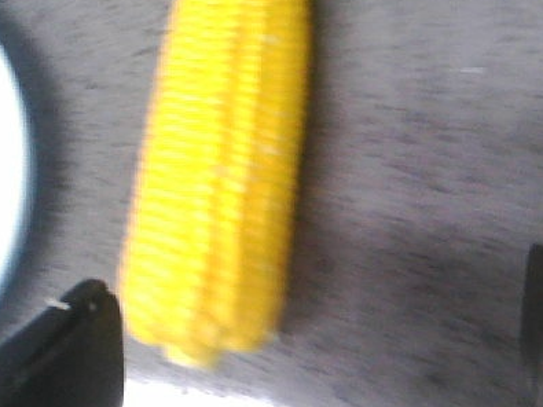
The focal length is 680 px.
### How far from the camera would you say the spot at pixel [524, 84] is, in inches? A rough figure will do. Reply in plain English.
The distance between the lens and the spot at pixel [524, 84] is 9 in.

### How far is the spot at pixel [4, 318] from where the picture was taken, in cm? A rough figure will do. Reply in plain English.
The spot at pixel [4, 318] sits 25 cm from the camera.

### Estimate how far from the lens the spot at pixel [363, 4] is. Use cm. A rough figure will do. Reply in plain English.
Seen from the camera, the spot at pixel [363, 4] lies at a depth of 25 cm.

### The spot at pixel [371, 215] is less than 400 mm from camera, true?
Yes.

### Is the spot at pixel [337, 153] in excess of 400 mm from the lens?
No.

